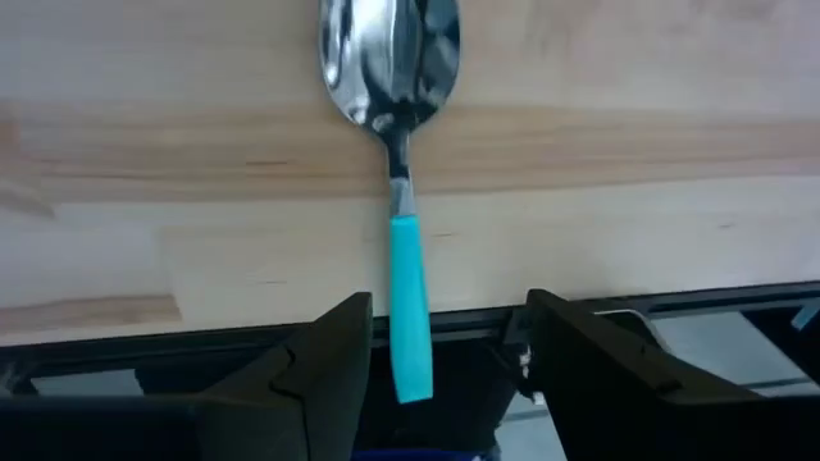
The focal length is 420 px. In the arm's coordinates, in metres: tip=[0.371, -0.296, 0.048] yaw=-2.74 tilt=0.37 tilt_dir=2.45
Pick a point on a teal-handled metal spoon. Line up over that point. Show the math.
Teal-handled metal spoon: pixel (400, 153)
Going straight down, the gripper lands at: (416, 200)
Offset right in the picture ≈ -0.005 m
Offset up in the picture ≈ 0.018 m
Picture right, in the arm's axes = (cos(yaw), sin(yaw)) = (cos(-2.74), sin(-2.74)) = (-0.920, -0.391)
Picture up, in the arm's axes = (-sin(yaw), cos(yaw)) = (0.391, -0.920)
Move = offset right · picture right + offset up · picture up = -0.005 · (-0.920, -0.391) + 0.018 · (0.391, -0.920) = (0.012, -0.015) m
New position = tip + move = (0.371, -0.296) + (0.012, -0.015) = (0.383, -0.311) m
Length of the move = √(0.012² + (-0.015)²) = 0.019 m
Lined up before the move (within 0.02 m)? 0.019 < 0.02, so yes
